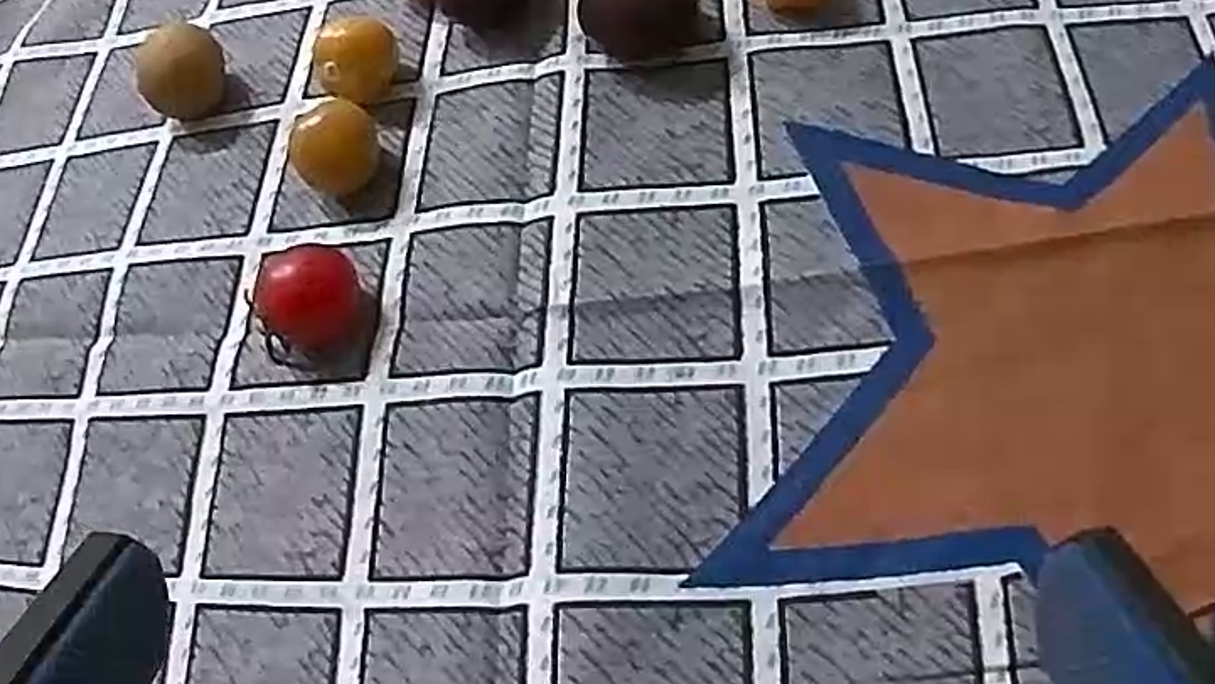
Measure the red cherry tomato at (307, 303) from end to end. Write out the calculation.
Actual size ≈ 2.2 cm
Opposite edges: (307, 246), (307, 351)
Size in the image = 351 - 246 = 105 px
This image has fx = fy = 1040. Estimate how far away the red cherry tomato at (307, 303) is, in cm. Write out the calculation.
Depth = focal length × actual size / size in the image = 1040 × 2.2 / 105 = 21.8 cm
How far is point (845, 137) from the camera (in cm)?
22.5
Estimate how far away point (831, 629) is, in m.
0.167
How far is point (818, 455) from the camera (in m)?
0.186
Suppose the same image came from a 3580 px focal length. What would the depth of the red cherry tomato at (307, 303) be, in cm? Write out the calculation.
Depth = focal length × actual size / size in the image = 3580 × 2.2 / 105 = 75.0 cm
